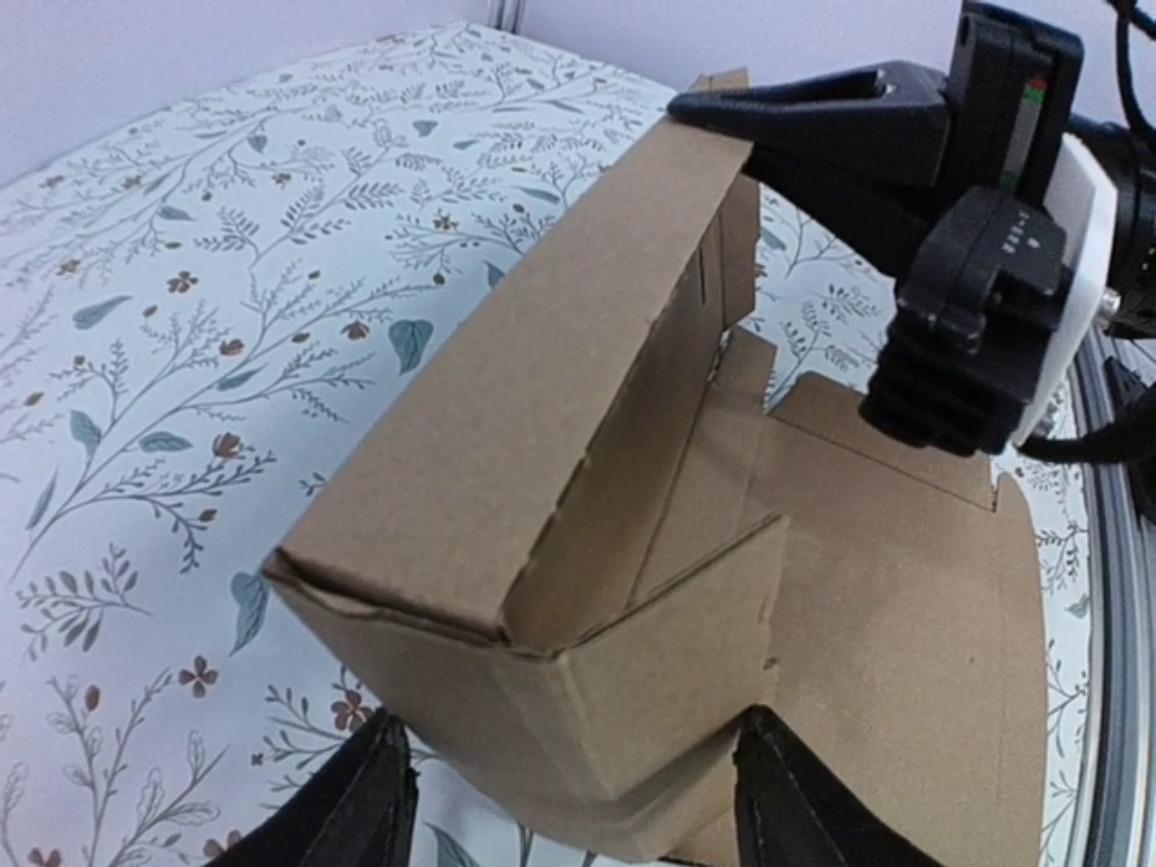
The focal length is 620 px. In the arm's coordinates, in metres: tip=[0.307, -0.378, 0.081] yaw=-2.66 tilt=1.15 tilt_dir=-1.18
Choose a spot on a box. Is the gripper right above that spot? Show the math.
Box: pixel (531, 528)
Spot straight below the gripper: (574, 742)
Gap right in the picture ~ -0.014 m
Gap up in the picture ~ 0.013 m
Picture right, in the arm's axes = (cos(yaw), sin(yaw)) = (cos(-2.66), sin(-2.66)) = (-0.886, -0.463)
Picture up, in the arm's axes = (-sin(yaw), cos(yaw)) = (0.463, -0.886)
Move = gap right * picture right + gap up * picture up = -0.014 * (-0.886, -0.463) + 0.013 * (0.463, -0.886) = (0.018, -0.005) m
Goal = tip + move = (0.307, -0.378) + (0.018, -0.005) = (0.325, -0.383) m
Length of the move = sqrt(0.018**2 + (-0.005)**2) = 0.019 m
Lined up (within 0.02 m)? 0.019 < 0.02, so yes
